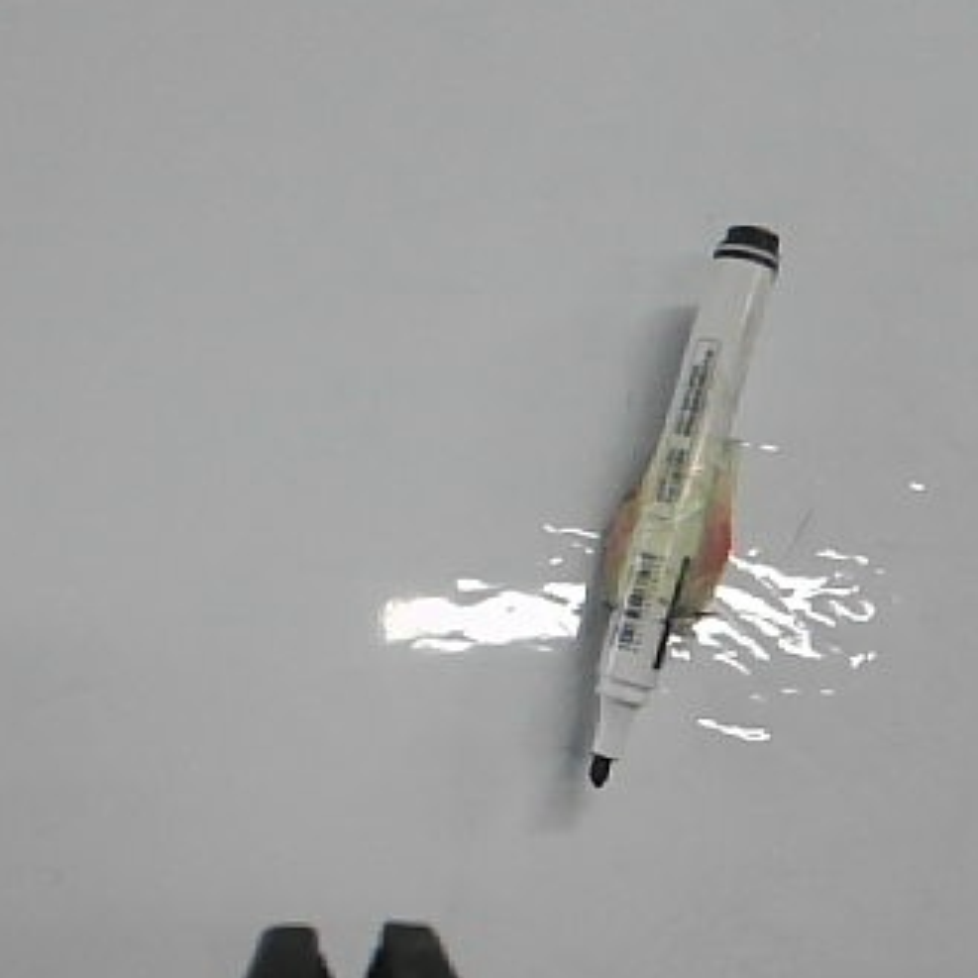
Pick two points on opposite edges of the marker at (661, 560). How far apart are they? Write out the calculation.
Actual size: about 13.3 cm
Edge pixels: (607, 777), (745, 226)
Size in the image = sqrt((745 - 607)^2 + (777 - 226)^2) = 568 px
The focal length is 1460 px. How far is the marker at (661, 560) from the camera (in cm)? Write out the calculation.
Distance from the camera = focal length * actual size / size in the image = 1460 * 13.3 / 568 = 34.2 cm
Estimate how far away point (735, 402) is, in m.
0.345
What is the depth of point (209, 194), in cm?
36.4
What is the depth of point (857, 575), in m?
0.369
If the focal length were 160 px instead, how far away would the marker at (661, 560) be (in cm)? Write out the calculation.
Distance from the camera = focal length * actual size / size in the image = 160 * 13.3 / 568 = 3.7 cm
